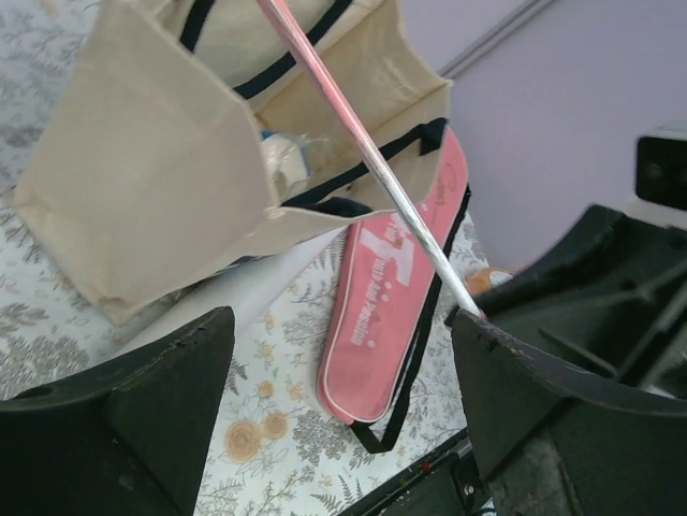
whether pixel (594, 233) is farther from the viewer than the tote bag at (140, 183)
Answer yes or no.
No
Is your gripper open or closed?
Open
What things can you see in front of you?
Beige tote bag, pink case, thin shiny rod, floral-patterned surface
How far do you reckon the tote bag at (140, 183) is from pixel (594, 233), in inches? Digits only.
11.3
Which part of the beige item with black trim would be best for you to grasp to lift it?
Handles
